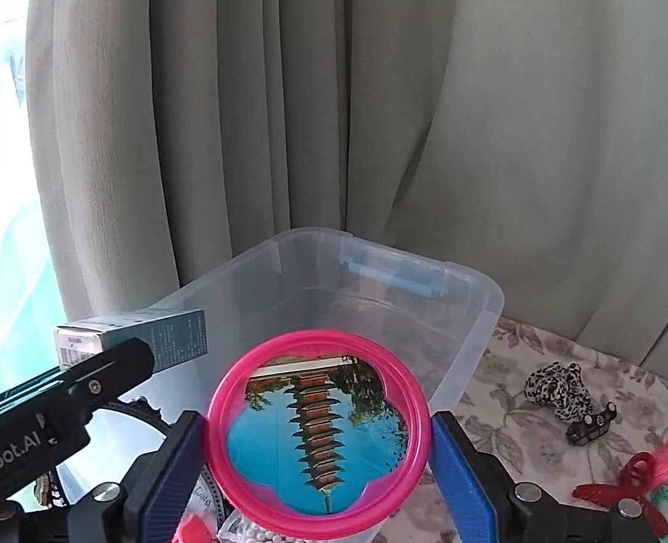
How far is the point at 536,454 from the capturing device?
1.025 feet

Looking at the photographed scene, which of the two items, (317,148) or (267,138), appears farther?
(317,148)

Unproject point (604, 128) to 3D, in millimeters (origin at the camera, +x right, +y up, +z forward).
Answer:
(295, 165, 317)

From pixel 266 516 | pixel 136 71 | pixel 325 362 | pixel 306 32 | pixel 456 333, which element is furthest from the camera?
pixel 306 32

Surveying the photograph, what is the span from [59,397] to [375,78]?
459 mm

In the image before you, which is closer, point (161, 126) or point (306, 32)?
point (161, 126)

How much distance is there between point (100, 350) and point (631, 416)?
1.721 ft

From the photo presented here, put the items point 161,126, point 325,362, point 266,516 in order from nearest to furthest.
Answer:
point 266,516
point 325,362
point 161,126

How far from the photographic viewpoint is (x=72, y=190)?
0.22 meters

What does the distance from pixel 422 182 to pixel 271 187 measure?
7.48 inches

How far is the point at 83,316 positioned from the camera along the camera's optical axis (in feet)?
0.88

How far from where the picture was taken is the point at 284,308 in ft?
1.22

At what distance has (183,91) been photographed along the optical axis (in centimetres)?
25.4

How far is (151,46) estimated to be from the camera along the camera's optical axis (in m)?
0.23

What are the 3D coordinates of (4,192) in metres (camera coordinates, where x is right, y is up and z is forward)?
(-1.056, 0.301, 0.875)

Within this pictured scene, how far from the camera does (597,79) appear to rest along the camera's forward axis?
0.955 feet

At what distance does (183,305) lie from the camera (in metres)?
0.27

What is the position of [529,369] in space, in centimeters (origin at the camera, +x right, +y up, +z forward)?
(24.8, -11.6, 42.2)

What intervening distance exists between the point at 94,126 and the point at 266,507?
243 mm

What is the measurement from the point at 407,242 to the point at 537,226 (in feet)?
0.61

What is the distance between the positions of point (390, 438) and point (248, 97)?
0.35 metres

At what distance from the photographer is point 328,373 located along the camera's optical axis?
0.407ft

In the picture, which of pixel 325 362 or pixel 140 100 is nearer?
pixel 325 362
